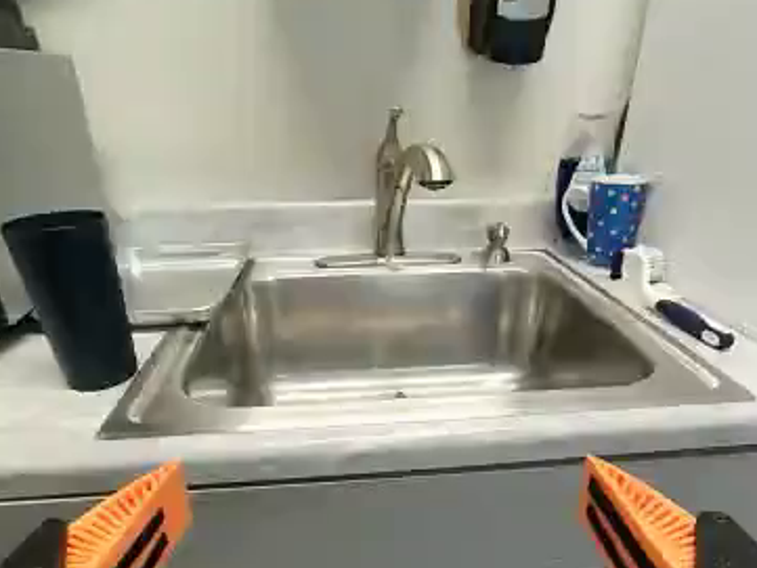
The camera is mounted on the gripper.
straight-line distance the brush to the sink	45.1 cm
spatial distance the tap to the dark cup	49.9 cm
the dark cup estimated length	18.7 cm
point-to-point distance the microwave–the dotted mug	86.0 cm
